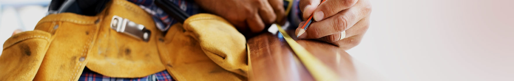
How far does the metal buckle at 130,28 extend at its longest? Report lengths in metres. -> 0.060
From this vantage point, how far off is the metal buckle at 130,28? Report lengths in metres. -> 0.473
